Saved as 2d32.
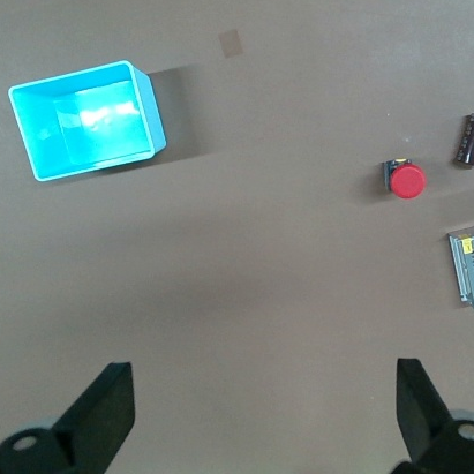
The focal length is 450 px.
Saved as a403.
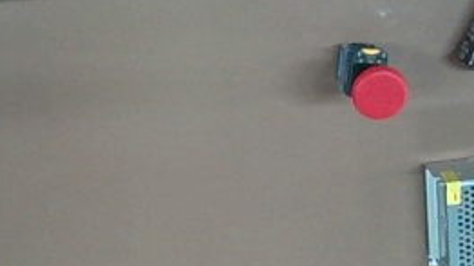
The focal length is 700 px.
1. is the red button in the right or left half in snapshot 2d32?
Right
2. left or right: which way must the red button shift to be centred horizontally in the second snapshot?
Left
